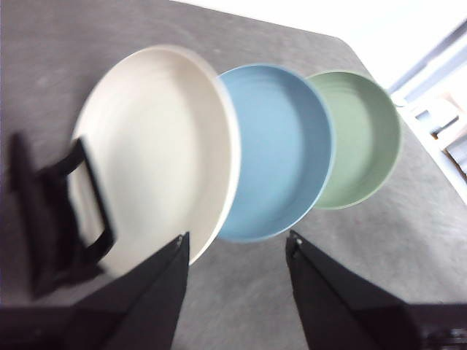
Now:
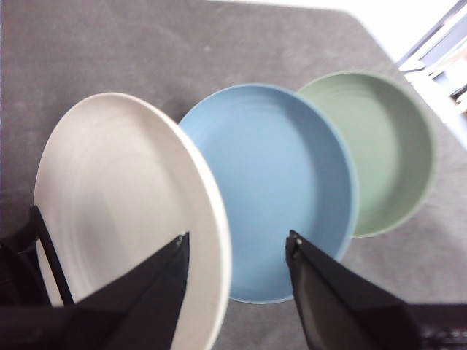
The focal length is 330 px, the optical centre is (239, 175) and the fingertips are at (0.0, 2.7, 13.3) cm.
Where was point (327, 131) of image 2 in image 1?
[319, 108]
